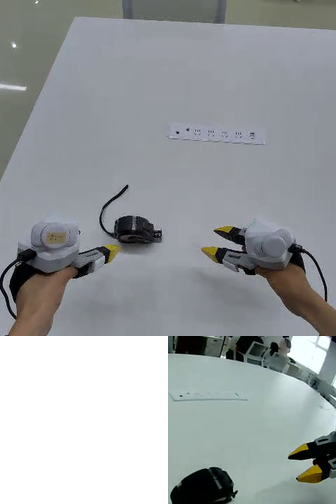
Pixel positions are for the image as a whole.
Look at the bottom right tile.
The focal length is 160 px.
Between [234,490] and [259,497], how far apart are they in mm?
53

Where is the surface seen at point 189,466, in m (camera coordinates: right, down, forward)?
(-0.115, 0.087, 0.263)

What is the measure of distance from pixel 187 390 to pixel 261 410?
27.2 centimetres

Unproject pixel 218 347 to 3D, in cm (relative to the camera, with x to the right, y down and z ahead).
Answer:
(-67.0, -184.8, 363.4)

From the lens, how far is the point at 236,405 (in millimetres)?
532

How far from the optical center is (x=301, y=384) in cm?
149.9

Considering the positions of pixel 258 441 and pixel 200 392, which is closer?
pixel 258 441

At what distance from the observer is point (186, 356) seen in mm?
865

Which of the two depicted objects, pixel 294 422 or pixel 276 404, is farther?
pixel 276 404

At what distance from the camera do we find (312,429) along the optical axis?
0.676 m

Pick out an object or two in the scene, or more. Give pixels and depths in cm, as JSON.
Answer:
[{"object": "tape measure", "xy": [201, 493], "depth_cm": 16.1}]

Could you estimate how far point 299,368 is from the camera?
449.5 cm

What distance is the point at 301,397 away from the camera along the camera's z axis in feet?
3.391

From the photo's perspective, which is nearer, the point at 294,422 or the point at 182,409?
the point at 182,409

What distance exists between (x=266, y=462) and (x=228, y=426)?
0.443 ft

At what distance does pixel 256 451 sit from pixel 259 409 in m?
0.226

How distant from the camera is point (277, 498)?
0.982ft

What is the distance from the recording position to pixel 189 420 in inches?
14.51
